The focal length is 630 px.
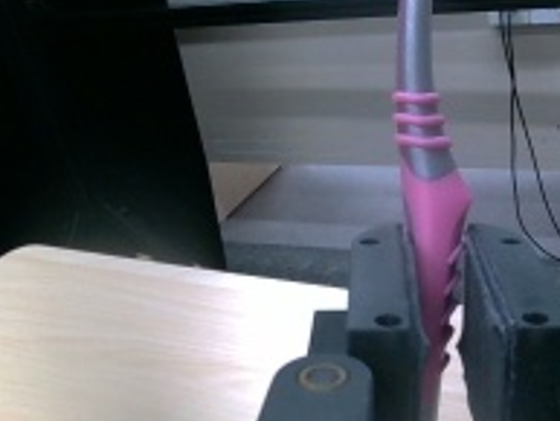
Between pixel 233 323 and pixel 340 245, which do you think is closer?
pixel 233 323

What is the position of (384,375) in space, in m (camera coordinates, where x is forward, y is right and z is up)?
(0.076, 0.013, -0.020)

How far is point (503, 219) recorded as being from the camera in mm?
1615

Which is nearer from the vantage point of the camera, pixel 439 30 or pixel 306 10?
pixel 306 10

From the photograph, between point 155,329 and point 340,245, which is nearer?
point 155,329

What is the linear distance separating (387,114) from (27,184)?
2.875ft

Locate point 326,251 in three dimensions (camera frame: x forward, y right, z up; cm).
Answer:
(181.2, 13.9, -11.7)

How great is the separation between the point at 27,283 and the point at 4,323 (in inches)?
2.44

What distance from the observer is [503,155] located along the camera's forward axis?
149.2cm

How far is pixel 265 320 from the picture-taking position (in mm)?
476

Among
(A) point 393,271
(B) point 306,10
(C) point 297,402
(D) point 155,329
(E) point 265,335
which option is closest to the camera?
(C) point 297,402

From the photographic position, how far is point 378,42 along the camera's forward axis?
1503 mm

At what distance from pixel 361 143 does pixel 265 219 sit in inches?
19.66

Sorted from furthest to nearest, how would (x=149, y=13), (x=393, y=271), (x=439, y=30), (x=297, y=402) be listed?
(x=439, y=30) → (x=149, y=13) → (x=393, y=271) → (x=297, y=402)

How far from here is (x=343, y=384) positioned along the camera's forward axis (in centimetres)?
6.8

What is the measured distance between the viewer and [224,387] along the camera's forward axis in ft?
1.39

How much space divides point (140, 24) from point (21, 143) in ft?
1.56

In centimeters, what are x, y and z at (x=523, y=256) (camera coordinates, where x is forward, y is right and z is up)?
(8.8, 3.6, -0.7)

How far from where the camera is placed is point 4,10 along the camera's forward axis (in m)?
1.44

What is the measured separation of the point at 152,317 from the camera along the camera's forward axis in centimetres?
51.5

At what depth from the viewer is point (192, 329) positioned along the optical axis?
489mm

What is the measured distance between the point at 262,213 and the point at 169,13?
3.031ft

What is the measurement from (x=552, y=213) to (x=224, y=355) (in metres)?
1.33
